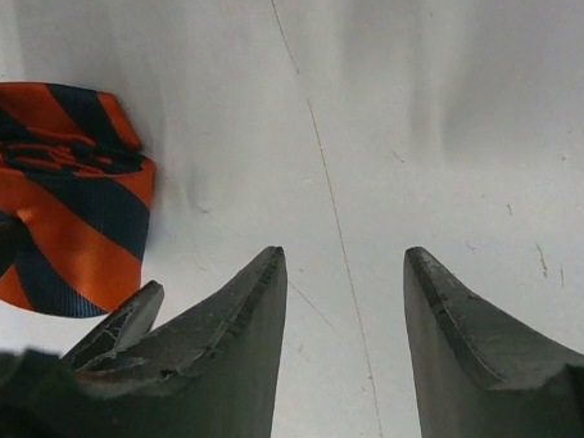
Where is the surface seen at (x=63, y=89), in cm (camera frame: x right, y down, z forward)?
(-9.6, -5.5, 24.0)

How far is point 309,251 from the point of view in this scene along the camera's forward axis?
0.20 m

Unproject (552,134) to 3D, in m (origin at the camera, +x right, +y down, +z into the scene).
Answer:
(0.069, -0.022, 0.139)

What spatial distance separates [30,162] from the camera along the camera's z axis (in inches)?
8.62

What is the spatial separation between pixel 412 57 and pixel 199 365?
4.39 inches

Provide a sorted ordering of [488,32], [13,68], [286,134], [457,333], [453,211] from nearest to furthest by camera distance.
1. [457,333]
2. [488,32]
3. [453,211]
4. [286,134]
5. [13,68]

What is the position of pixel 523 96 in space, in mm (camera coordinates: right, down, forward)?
(61, -32, 140)

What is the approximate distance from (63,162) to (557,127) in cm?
18.1

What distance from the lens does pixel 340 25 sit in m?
0.16

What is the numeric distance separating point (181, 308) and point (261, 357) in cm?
15.9

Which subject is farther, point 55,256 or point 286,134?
point 55,256

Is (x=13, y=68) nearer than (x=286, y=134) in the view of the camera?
No

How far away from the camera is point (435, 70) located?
15.1 cm

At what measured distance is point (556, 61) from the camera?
13.2 cm

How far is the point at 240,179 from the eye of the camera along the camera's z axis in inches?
8.30

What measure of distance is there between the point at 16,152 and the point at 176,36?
0.264 feet

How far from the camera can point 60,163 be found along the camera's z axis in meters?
0.23

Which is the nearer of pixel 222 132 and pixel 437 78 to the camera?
pixel 437 78

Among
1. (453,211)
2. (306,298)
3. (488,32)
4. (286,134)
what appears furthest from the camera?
(306,298)

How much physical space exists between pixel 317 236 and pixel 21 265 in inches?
4.54

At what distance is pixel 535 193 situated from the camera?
0.481ft

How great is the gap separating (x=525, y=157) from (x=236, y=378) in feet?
0.33

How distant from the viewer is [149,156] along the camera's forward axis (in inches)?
9.33
